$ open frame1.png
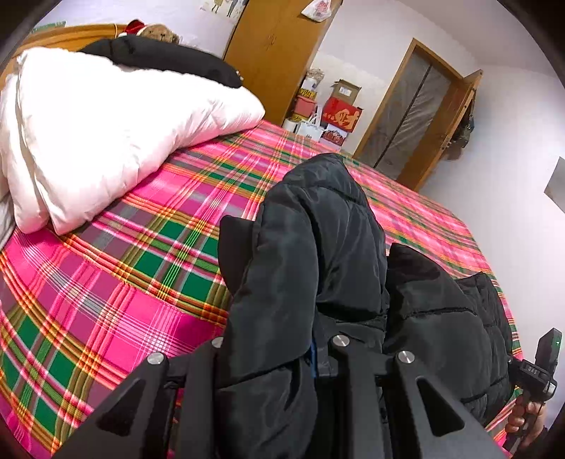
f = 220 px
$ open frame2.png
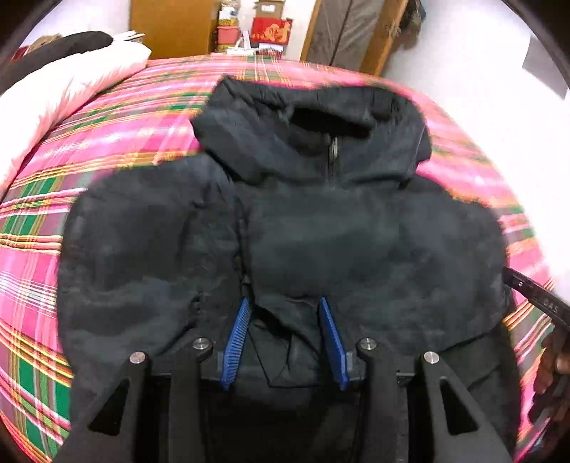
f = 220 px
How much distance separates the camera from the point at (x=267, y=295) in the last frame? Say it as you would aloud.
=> Twelve centimetres
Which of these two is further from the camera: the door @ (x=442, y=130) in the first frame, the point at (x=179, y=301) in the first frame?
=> The door @ (x=442, y=130) in the first frame
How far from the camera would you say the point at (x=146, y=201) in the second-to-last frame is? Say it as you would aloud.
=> Thirty-four centimetres
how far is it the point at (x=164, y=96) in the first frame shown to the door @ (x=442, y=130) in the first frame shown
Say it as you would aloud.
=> Two hundred fifty-three centimetres
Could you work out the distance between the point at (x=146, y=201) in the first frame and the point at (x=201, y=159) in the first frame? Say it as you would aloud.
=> Twenty-three centimetres
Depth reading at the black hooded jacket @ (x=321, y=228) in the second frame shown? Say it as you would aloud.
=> Fifteen centimetres
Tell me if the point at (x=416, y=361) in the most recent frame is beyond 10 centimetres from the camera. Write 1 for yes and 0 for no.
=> 0
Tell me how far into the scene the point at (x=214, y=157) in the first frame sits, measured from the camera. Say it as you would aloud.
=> Fifty-four centimetres
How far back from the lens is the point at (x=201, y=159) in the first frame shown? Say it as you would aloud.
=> Fifty-one centimetres
